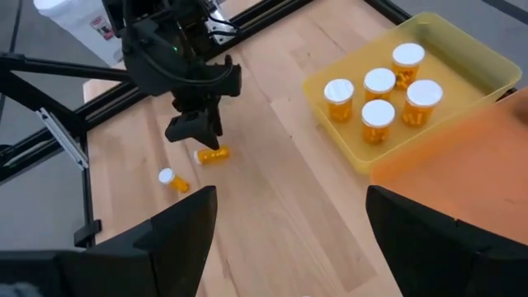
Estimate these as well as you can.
Input: If the camera image were flipped horizontally, on which side of the cap seen at x=378, y=112 would the bottle seen at x=206, y=156 appear, left or right?
Output: right
Input: To slide the cap seen at x=378, y=112 toward the centre of the photo, which side of it should you push on, left or right?
Output: right
